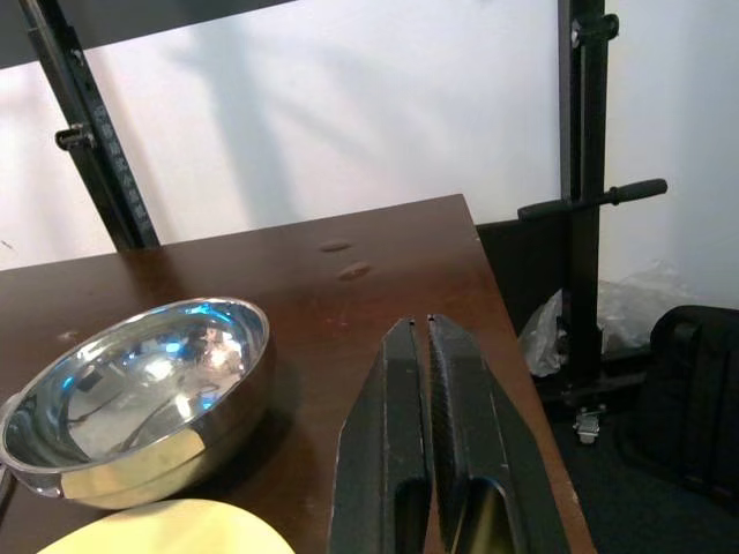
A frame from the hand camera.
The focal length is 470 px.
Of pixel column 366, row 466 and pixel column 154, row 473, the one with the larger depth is pixel column 154, row 473.
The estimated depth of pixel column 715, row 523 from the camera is eighty-one centimetres.
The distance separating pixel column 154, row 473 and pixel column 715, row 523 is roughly ninety-six centimetres.
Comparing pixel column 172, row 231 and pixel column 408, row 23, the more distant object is pixel column 172, row 231.
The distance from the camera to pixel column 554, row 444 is twenty-six centimetres.
